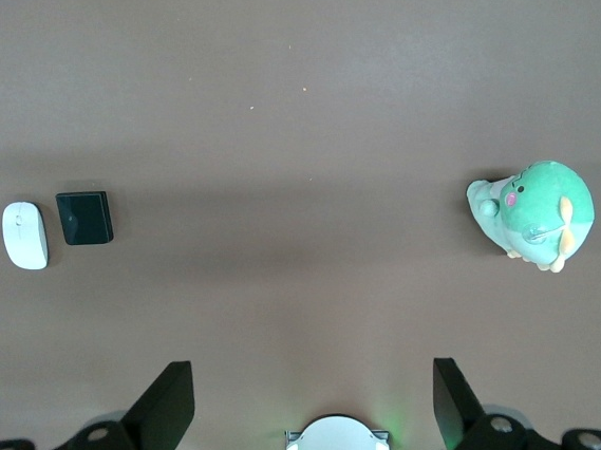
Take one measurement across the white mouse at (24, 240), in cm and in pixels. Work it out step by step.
Physical span ≈ 10.9 cm
Edges: (18, 201), (29, 268)
Span in pixels = √((29 − 18)² + (268 − 201)²) = 68 px
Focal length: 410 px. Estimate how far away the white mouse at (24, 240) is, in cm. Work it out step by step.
Depth = focal length × physical span / span in pixels = 410 × 10.9 / 68 = 65.7 cm
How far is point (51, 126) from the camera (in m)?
0.620
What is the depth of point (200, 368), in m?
0.718
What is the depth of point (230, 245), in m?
0.662
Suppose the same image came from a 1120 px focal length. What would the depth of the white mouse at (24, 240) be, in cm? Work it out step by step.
Depth = focal length × physical span / span in pixels = 1120 × 10.9 / 68 = 179.5 cm
